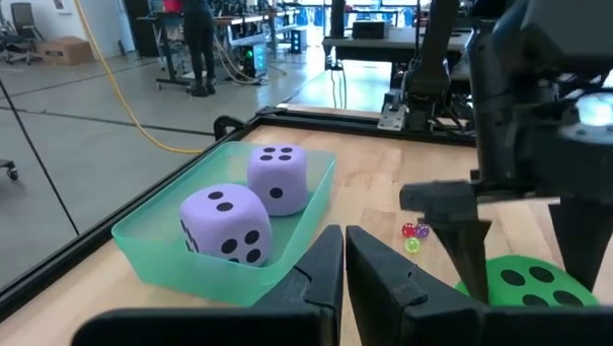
Does pixel (438, 228) or pixel (30, 79) sit farther from the camera?
Answer:
Pixel (30, 79)
How far is pixel (210, 13) from where the picture was taken (meters)? Round it.
Answer:
3.6 m
Based on this photo, what's the distance between pixel (552, 30) and pixel (33, 191) (meters)? Round it.
Answer:
2.6 m
